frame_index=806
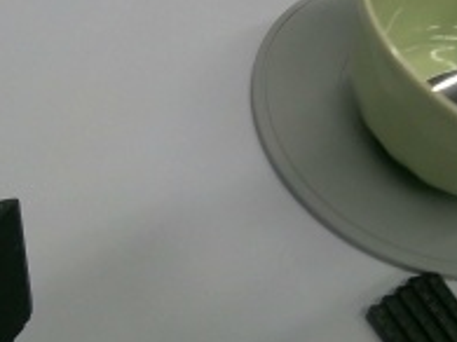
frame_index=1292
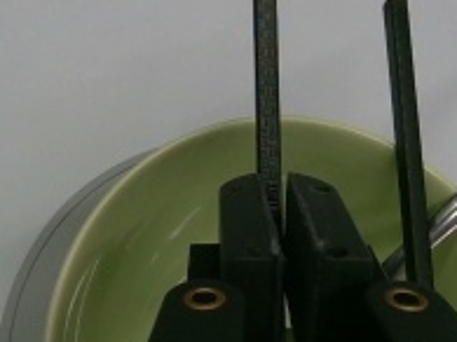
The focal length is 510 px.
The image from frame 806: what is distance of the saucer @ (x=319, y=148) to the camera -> Roughly 20.8 centimeters from the viewpoint.
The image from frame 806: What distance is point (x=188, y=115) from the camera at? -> 21.5 centimeters or so.
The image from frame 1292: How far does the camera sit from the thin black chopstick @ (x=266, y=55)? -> 10.8 centimeters.
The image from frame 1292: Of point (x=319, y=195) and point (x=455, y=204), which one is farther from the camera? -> point (x=455, y=204)
